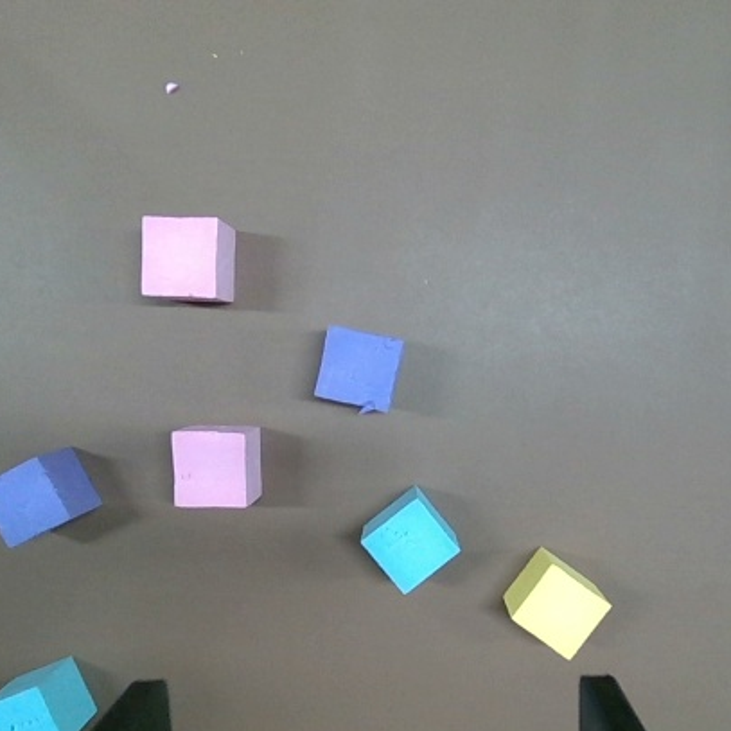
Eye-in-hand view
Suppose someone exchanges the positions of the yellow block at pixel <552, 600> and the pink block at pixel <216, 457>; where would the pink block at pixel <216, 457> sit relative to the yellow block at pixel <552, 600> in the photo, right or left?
Right

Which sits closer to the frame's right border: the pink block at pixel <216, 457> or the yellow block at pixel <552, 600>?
The yellow block

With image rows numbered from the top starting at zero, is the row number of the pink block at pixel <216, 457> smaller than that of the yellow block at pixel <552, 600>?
Yes

